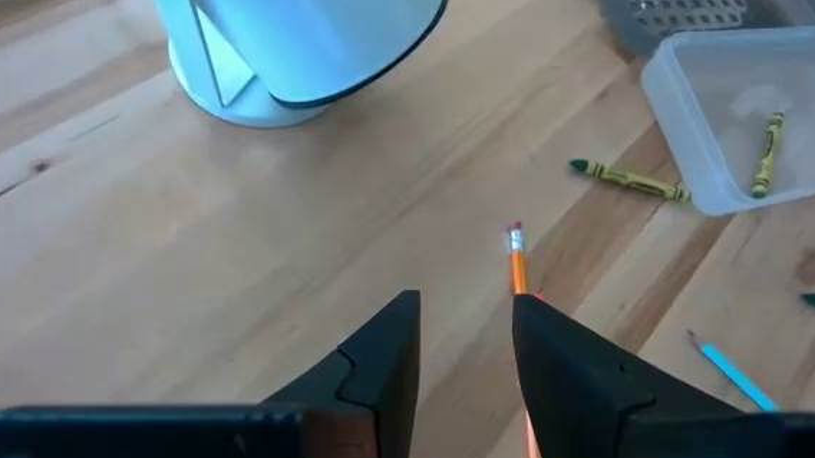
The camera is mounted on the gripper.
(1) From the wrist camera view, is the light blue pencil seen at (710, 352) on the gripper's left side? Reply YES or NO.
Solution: NO
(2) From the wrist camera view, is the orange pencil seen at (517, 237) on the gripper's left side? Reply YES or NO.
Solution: NO
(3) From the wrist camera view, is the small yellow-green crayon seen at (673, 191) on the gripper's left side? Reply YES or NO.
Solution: NO
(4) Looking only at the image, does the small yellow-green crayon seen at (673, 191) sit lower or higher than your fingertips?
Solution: higher
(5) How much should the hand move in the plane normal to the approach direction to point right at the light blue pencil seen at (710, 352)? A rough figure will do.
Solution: right 16 centimetres; down 11 centimetres
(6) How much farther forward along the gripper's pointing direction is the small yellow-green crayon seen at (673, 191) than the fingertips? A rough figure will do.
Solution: 22 centimetres
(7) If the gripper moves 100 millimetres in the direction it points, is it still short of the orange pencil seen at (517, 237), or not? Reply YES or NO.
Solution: YES
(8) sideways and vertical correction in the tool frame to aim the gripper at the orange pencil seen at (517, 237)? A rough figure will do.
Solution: right 4 centimetres; down 4 centimetres
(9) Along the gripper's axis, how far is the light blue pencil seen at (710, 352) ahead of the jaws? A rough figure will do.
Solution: 15 centimetres
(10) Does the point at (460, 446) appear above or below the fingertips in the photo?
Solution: below
